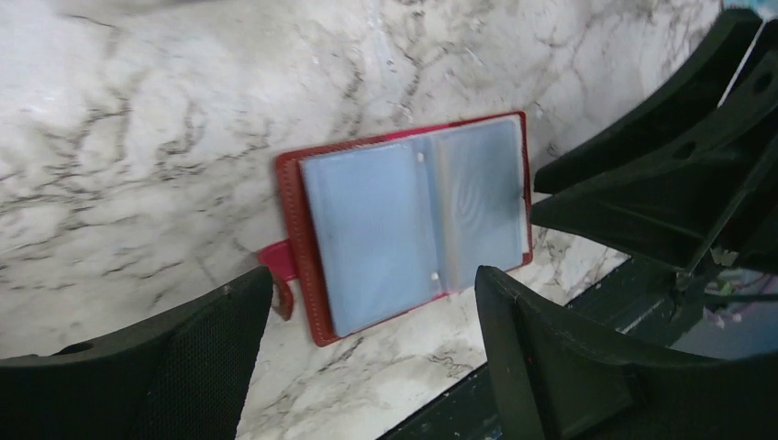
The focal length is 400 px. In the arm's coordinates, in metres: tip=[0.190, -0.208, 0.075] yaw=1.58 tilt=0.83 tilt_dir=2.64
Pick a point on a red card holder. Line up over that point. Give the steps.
Red card holder: at (290, 257)
Spot straight below the gripper: (323, 245)
Error right in the picture ≈ -0.015 m
Error up in the picture ≈ -0.006 m
Picture right, in the arm's axes = (cos(yaw), sin(yaw)) = (cos(1.58), sin(1.58)) = (-0.009, 1.000)
Picture up, in the arm's axes = (-sin(yaw), cos(yaw)) = (-1.000, -0.009)
Move = error right · picture right + error up · picture up = -0.015 · (-0.009, 1.000) + (-0.006) · (-1.000, -0.009) = (0.006, -0.015) m
Goal = tip + move = (0.190, -0.208) + (0.006, -0.015) = (0.196, -0.223) m
Length of the move = √(0.006² + (-0.015)²) = 0.016 m
Lined up already (within 0.02 m)? 0.016 < 0.02, so yes
